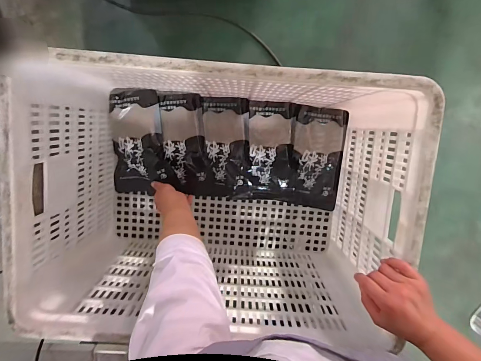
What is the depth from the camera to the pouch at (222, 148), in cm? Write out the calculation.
Edges: (225, 97), (225, 196)
Physical size across the view ≈ 23.9 cm
Apparent size = 196 - 97 = 99 px
Focal length ≈ 310 px
Distance = focal length · physical size / apparent size = 310 · 23.9 / 99 = 74.8 cm
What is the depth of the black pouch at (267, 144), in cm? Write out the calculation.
Edges: (277, 102), (262, 199)
Physical size across the view ≈ 24.0 cm
Apparent size = √((277 - 262)² + (199 - 102)²) = 98 px
Distance = focal length · physical size / apparent size = 310 · 24.0 / 98 = 75.9 cm
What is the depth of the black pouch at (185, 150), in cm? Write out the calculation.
Edges: (177, 92), (192, 195)
Physical size across the view ≈ 24.8 cm
Apparent size = √((192 - 177)² + (195 - 92)²) = 104 px
Distance = focal length · physical size / apparent size = 310 · 24.8 / 104 = 73.9 cm
